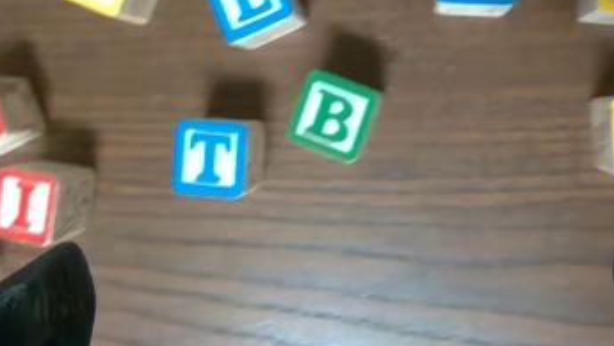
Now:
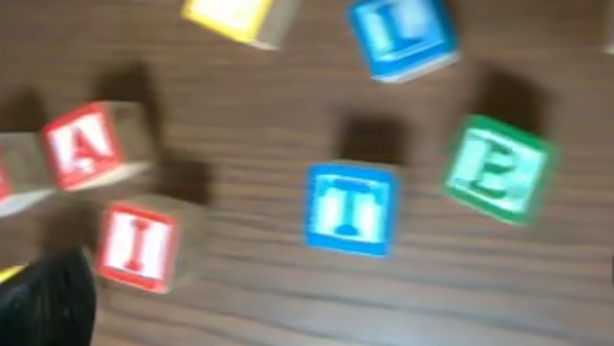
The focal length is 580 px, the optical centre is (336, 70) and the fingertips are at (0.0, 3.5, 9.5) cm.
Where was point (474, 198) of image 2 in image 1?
[317, 144]
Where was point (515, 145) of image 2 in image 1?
[347, 95]
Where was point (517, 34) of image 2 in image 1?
out of view
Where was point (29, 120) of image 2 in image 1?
out of view
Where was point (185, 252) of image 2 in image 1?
[69, 209]
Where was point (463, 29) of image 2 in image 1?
out of view
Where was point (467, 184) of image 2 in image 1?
[310, 132]
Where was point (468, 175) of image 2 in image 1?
[309, 124]
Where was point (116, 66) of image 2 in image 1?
[2, 45]
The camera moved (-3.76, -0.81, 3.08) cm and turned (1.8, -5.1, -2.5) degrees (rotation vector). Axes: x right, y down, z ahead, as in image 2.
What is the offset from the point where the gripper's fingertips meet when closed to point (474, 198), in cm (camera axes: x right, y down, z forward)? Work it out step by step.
Same point in image 1: (317, 144)
Lens distortion: small
With the camera's turn undone = (317, 144) rotated by (-1.8, 5.1, 2.5) degrees = (365, 163)
Shift in x = 365 - 474 = -109 px
Pixels from centre = 365 - 336 = 29 px
Depth = (focal length * move right - pixels from centre * move ahead) / shift = (580 * (-3.76) - 29 * 3.08) / (-109) = (-2180.8 - 89.32) / (-109) = -2270.12 / (-109) = 20.8 cm
Right of the camera = (x - centre x) * depth / focal length = (474 - 336) * 20.8 / 580 = 4.9 cm
Down from the camera = (y - centre y) * depth / focal length = (198 - 70) * 20.8 / 580 = 4.6 cm
Offset = (right, down, depth) - fingertips = (4.9, 4.6, 20.8) - (0.0, 3.5, 9.5) = (4.9, 1.1, 11.3) cm
Is that point where the fingertips would close? no
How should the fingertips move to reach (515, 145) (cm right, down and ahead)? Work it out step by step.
Same point in image 1: (347, 95)
Lens distortion: small
With the camera's turn undone = (347, 95) rotated by (-1.8, 5.1, 2.5) degrees = (397, 115)
Shift in x = 397 - 515 = -118 px
Pixels from centre = 397 - 336 = 61 px
Depth = (focal length * move right - pixels from centre * move ahead) / shift = (580 * (-3.76) - 61 * 3.08) / (-118) = (-2180.8 - 187.88) / (-118) = -2368.68 / (-118) = 20.1 cm
Right of the camera = (x - centre x) * depth / focal length = (515 - 336) * 20.1 / 580 = 6.2 cm
Down from the camera = (y - centre y) * depth / focal length = (145 - 70) * 20.1 / 580 = 2.6 cm
Offset = (right, down, depth) - fingertips = (6.2, 2.6, 20.1) - (0.0, 3.5, 9.5) = (6.2, -0.9, 10.6) cm
Is that point where the fingertips would close? no
